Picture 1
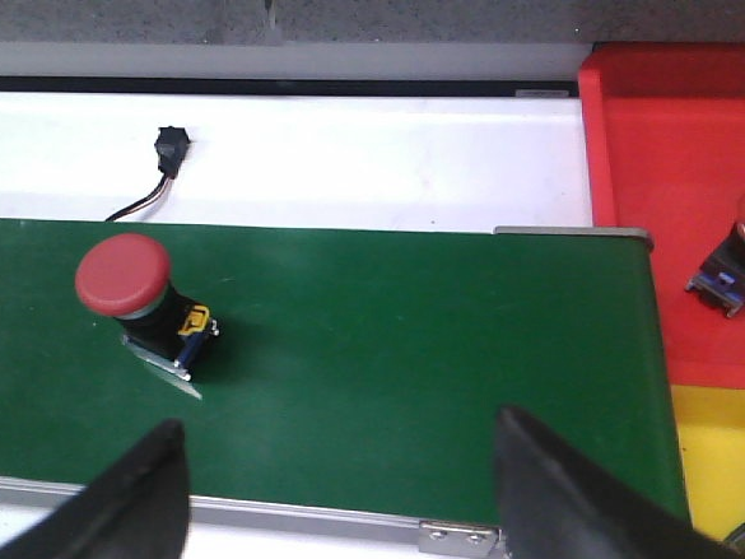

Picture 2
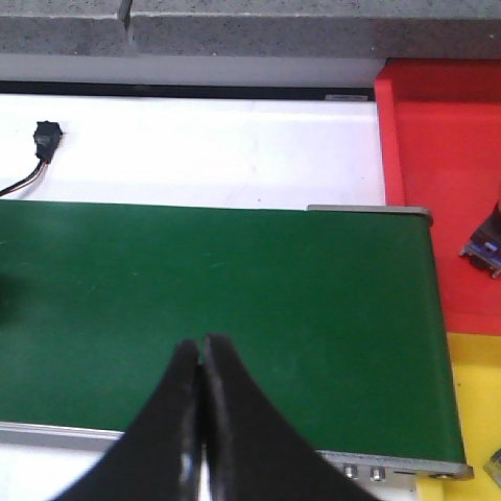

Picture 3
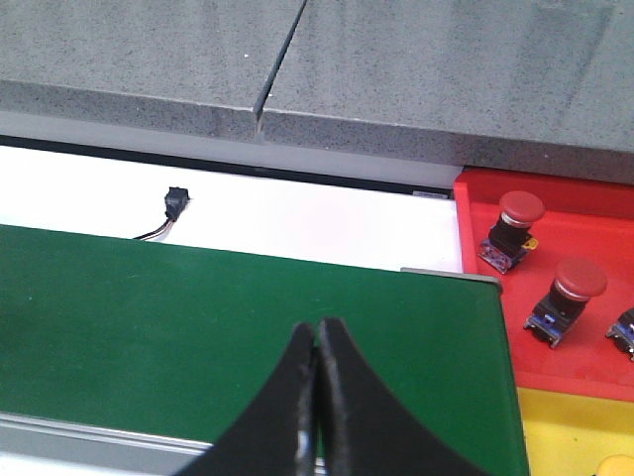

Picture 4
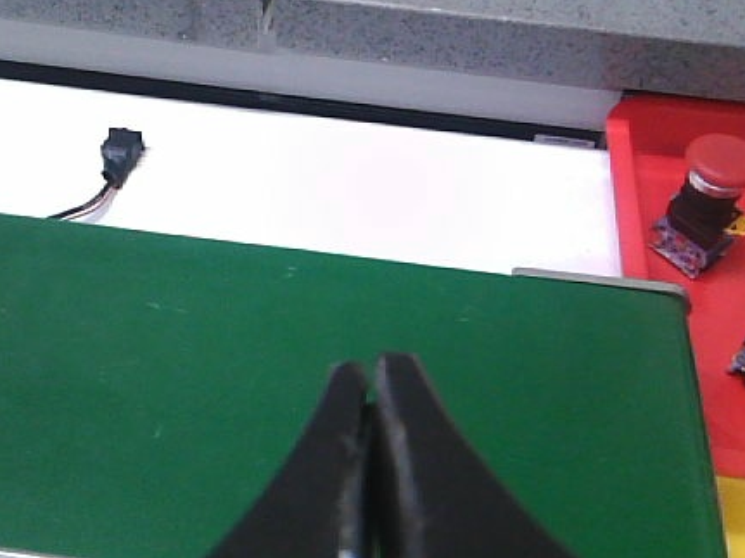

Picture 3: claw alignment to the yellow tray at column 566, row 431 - right 18 centimeters, then down 20 centimeters
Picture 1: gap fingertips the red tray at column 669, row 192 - 37 centimeters
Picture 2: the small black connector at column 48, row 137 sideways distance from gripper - left 14 centimeters
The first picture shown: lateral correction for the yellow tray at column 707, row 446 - right 19 centimeters
